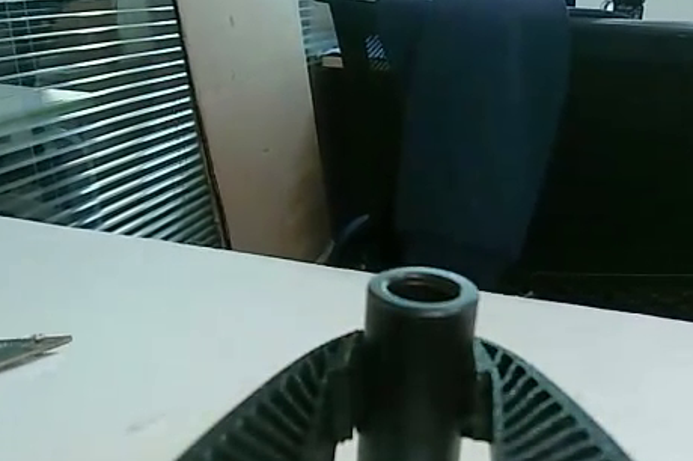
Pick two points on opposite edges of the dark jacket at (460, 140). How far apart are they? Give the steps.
Real size ~ 15.2 cm
Opposite edges: (402, 140), (553, 140)
Size in the image = 553 - 402 = 151 px
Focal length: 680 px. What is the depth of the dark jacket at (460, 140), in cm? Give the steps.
Depth = focal length * real size / size in the image = 680 * 15.2 / 151 = 68.5 cm
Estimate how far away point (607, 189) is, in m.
0.733
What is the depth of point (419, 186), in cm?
71.3
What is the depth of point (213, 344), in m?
0.393
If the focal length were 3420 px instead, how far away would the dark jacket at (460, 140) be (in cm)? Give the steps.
Depth = focal length * real size / size in the image = 3420 * 15.2 / 151 = 344.3 cm
